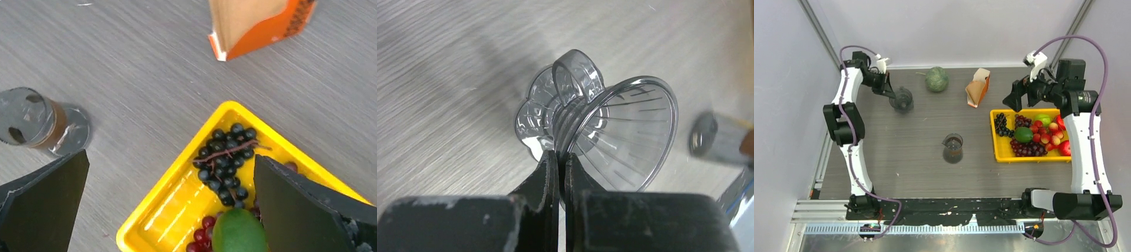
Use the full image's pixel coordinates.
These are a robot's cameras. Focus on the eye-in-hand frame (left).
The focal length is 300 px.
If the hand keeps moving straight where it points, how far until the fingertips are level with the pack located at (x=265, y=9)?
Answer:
32.2 cm
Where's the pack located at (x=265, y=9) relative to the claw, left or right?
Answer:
Right
